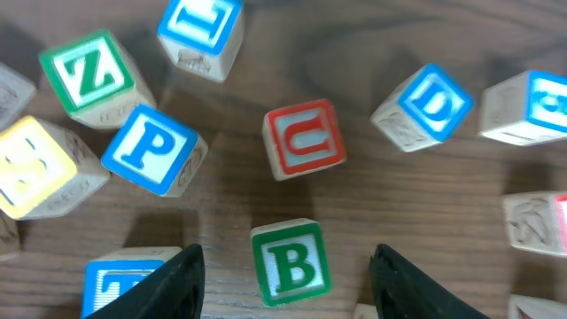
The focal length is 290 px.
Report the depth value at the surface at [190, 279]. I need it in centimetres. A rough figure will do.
The surface at [190, 279] sits about 9cm away.
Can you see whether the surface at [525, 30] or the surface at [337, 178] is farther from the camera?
I think the surface at [525, 30].
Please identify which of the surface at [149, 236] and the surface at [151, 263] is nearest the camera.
The surface at [151, 263] is nearer the lens.
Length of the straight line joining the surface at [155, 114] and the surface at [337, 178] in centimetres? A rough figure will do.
Just about 10cm.
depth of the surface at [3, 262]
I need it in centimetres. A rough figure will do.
It's 13cm away.
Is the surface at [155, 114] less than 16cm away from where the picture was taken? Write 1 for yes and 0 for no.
1
